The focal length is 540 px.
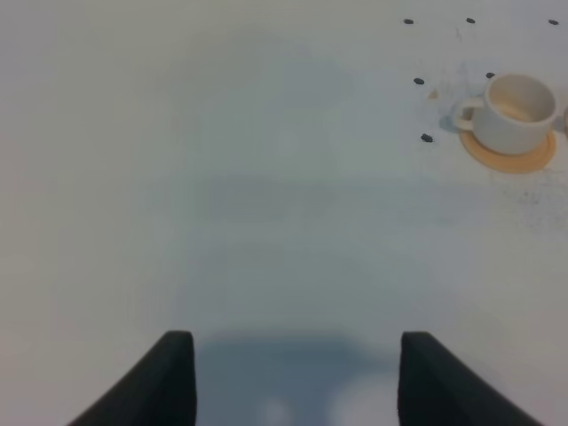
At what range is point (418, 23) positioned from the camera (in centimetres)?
48.5

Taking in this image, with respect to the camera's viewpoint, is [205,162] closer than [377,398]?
No

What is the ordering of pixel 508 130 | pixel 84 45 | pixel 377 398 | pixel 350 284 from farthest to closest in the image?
1. pixel 84 45
2. pixel 508 130
3. pixel 350 284
4. pixel 377 398

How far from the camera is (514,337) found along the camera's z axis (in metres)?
0.310

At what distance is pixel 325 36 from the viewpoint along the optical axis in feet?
1.559

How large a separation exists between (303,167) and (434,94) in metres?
0.130

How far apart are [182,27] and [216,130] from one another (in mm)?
133

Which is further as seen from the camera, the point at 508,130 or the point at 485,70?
the point at 485,70

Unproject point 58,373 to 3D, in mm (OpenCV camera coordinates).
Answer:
(-123, 89, 298)

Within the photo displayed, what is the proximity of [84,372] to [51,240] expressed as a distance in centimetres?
9.5

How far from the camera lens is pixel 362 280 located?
1.089 feet

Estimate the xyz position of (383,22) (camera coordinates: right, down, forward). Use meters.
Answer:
(0.090, -0.168, 0.486)

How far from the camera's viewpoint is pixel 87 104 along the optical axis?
1.392 feet

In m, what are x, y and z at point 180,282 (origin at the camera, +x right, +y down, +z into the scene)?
(-0.063, 0.045, 0.331)

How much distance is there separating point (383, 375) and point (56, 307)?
193 millimetres

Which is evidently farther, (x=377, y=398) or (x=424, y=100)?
(x=424, y=100)

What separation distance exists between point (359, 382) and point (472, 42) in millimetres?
320

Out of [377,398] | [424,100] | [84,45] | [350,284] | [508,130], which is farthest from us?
[84,45]

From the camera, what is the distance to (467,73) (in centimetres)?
44.5

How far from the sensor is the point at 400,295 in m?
0.326

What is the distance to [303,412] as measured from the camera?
28.5 centimetres

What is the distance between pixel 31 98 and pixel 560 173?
399mm

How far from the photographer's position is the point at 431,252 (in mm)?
343
